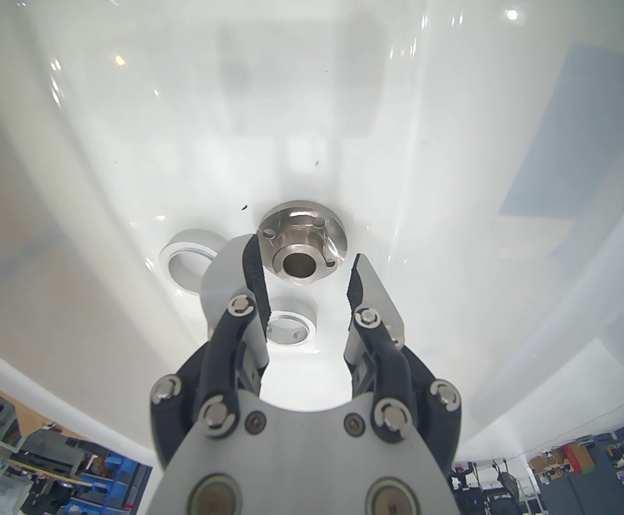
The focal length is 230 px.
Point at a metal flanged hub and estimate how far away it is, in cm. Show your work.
Pixel: (302, 250)
Edges: (294, 200), (311, 283)
Apparent span = √((311 − 294)² + (283 − 200)²) = 85 px
Real span ≈ 4.7 cm
Depth = focal length × real span / apparent span = 230 × 4.7 / 85 = 12.7 cm
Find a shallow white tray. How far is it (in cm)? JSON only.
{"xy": [122, 122], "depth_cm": 11.1}
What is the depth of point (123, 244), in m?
0.160
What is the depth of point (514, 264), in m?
0.154
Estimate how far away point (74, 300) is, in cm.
16.2
